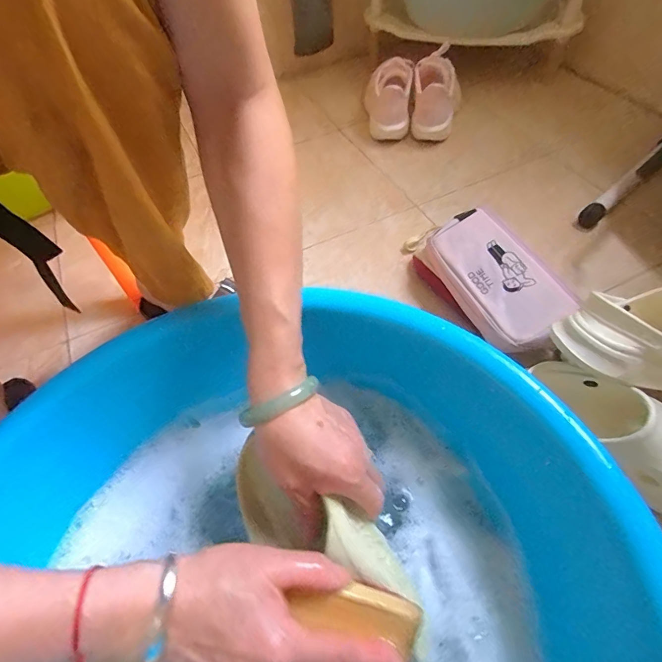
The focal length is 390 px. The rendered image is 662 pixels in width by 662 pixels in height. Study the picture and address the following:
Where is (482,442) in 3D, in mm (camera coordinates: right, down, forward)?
(137, 100, 350)

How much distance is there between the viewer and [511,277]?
0.500m

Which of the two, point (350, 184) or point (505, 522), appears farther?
point (350, 184)

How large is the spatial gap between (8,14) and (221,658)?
32.9 centimetres

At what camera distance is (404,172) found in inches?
29.83

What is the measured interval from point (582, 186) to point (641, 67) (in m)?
0.337

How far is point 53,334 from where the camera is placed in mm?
571

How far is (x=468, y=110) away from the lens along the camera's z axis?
900 mm

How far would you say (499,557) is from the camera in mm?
334

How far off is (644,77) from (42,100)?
104.7cm

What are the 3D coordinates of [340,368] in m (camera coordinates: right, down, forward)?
(0.010, 0.041, 0.420)

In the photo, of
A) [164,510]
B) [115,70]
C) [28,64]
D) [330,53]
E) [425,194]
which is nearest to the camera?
[28,64]

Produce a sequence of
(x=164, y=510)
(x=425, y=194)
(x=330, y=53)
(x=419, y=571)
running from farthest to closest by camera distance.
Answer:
(x=330, y=53) > (x=425, y=194) > (x=164, y=510) > (x=419, y=571)

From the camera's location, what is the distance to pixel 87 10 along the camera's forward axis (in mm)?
172

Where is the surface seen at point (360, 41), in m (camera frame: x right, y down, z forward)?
(0.071, -0.698, 0.940)

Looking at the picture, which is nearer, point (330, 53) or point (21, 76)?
point (21, 76)

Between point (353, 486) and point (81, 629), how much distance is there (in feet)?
0.571

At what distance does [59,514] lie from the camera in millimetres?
358

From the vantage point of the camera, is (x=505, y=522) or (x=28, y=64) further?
(x=505, y=522)

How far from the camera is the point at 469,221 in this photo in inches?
21.77

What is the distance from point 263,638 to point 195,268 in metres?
0.293

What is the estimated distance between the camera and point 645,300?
0.462 m

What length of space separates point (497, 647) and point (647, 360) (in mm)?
288
